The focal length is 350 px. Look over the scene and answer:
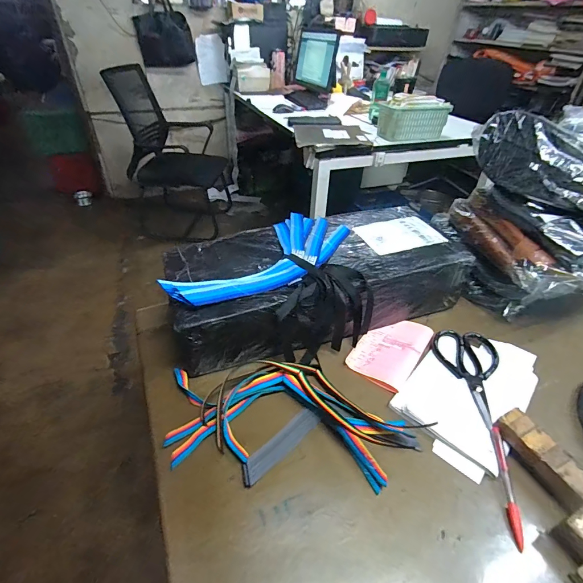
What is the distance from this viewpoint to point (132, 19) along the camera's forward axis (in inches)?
84.41

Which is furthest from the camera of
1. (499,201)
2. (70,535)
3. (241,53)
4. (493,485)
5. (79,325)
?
(241,53)

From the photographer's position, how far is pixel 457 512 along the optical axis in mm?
412

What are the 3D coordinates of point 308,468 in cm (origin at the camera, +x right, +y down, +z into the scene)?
(2.2, 22.7, 44.5)

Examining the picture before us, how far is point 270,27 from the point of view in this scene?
2.32 m

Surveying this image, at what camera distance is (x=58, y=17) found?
1.96 m

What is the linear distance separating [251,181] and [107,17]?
128.0cm

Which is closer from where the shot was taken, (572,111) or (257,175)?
(572,111)

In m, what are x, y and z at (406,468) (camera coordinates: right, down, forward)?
(0.148, 0.228, 0.447)

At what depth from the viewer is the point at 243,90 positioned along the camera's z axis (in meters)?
2.26

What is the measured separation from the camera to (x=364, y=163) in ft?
4.66

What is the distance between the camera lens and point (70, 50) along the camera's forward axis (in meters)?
2.04

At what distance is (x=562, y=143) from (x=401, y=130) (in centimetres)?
97.7

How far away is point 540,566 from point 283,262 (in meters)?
0.47

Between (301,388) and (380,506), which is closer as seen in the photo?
(380,506)

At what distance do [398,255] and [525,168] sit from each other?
27.8 centimetres

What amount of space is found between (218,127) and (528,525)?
2.82 metres

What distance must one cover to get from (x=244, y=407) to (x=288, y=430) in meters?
0.07

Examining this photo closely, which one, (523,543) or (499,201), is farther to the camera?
(499,201)

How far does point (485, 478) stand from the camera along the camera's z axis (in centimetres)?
43.8

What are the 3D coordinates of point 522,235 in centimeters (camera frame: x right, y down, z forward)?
(41.0, -9.9, 61.5)

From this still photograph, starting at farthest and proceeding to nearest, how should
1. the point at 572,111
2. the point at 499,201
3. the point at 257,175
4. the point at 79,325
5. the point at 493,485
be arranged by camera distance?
the point at 257,175 > the point at 79,325 > the point at 572,111 > the point at 499,201 > the point at 493,485

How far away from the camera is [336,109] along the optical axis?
6.285ft
